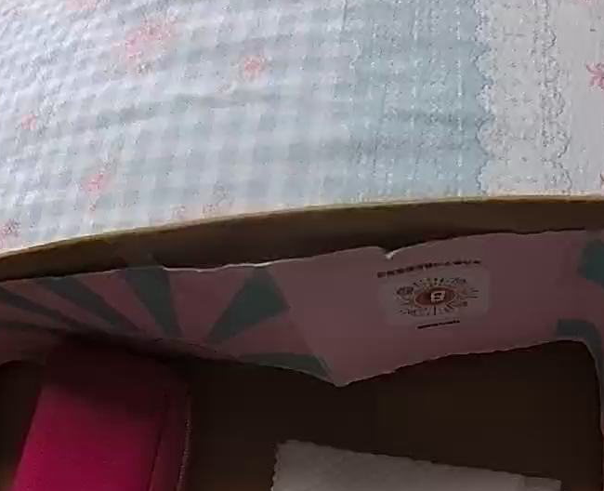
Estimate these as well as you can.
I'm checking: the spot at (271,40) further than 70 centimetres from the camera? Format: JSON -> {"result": false}
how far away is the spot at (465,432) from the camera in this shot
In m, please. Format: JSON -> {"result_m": 0.186}
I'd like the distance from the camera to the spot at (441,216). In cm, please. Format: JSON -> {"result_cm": 12.4}
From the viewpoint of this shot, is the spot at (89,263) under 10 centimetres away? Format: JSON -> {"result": false}
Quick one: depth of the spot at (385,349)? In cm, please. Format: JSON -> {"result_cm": 18.1}
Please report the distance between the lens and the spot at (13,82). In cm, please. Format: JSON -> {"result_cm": 38.1}
